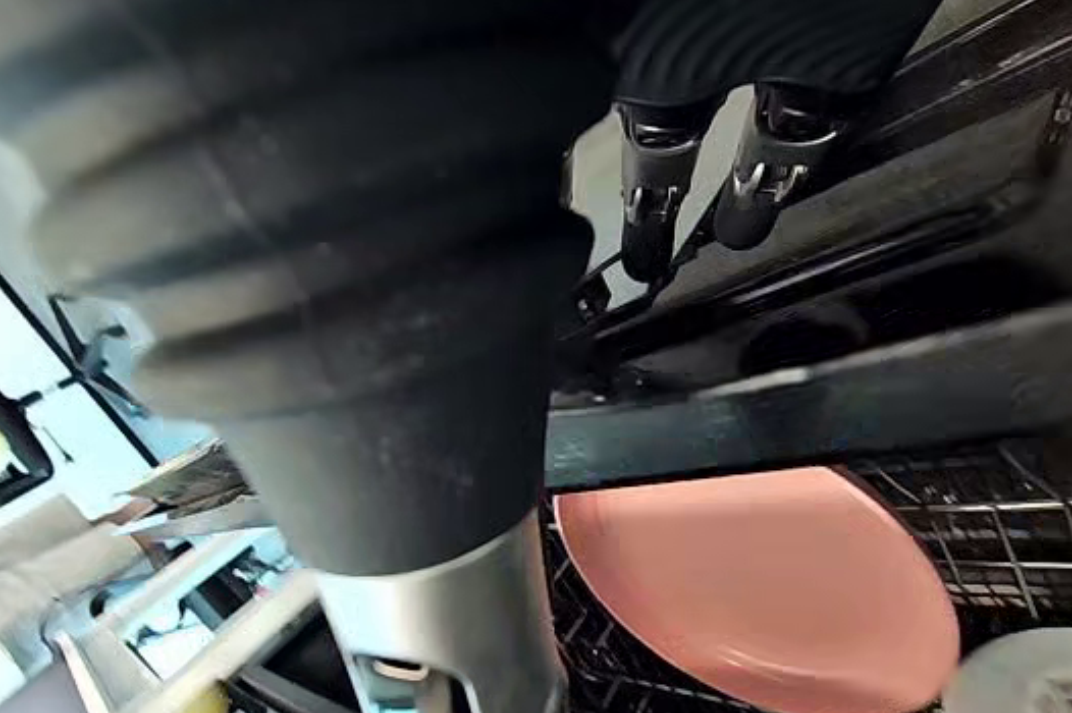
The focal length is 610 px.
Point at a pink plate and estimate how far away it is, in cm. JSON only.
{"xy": [771, 583], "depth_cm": 36.1}
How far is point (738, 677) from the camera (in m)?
0.355
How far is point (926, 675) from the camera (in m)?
0.330
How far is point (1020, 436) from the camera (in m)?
0.063
